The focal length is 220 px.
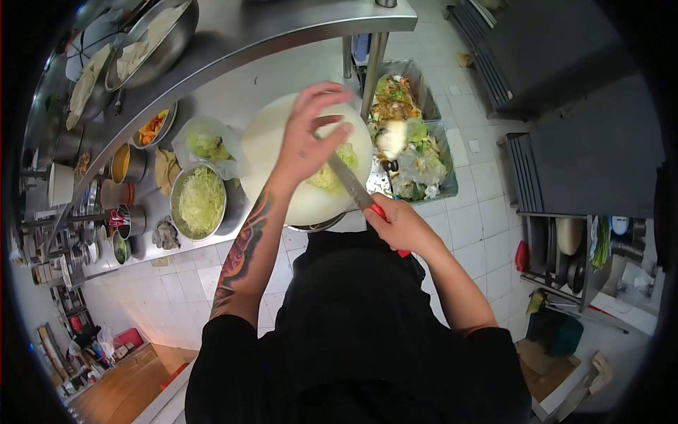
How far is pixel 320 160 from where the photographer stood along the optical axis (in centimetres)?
30.4

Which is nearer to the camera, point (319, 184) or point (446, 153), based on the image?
point (319, 184)

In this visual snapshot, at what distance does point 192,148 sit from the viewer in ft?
1.827

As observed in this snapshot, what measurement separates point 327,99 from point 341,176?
7.83 inches

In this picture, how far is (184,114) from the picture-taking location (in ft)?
2.123

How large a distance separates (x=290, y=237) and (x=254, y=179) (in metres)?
0.982

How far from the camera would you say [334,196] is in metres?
0.535

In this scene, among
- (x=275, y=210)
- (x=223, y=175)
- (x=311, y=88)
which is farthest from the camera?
(x=223, y=175)

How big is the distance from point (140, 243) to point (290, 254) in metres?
0.968

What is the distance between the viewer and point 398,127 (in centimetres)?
33.7

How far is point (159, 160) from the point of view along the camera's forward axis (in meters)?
0.647

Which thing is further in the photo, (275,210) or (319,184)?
(319,184)

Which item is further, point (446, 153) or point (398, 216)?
point (446, 153)

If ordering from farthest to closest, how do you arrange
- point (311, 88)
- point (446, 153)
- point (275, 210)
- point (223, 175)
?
point (446, 153)
point (223, 175)
point (275, 210)
point (311, 88)

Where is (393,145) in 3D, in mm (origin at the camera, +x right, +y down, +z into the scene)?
(90, -122, 347)

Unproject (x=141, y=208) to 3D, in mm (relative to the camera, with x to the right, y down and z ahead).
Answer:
(-872, -38, 655)

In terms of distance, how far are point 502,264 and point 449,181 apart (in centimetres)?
115.0

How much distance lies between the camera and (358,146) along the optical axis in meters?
0.508

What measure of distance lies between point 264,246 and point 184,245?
0.589 metres

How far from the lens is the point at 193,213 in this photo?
22.93 inches

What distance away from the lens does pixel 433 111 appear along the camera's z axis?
0.829 meters

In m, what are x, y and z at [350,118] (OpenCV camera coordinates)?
(0.025, -0.249, 0.508)

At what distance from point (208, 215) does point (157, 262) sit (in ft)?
3.917
